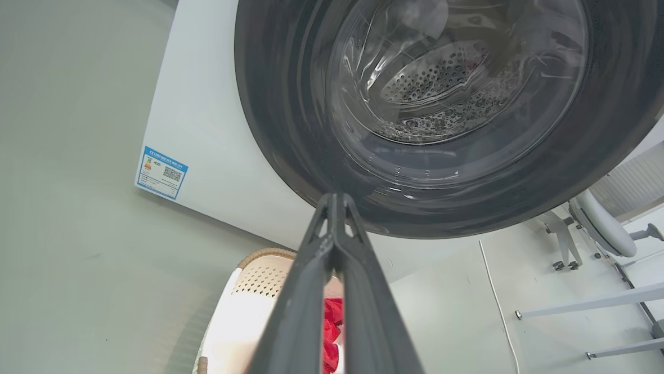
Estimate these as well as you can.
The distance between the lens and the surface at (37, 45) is 51 cm.
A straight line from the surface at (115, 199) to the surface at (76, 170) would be 8 cm long.
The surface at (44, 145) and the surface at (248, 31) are 43 cm apart.
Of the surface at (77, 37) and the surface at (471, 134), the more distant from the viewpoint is the surface at (77, 37).
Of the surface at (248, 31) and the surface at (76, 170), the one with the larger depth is the surface at (76, 170).
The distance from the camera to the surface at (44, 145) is 44 cm.
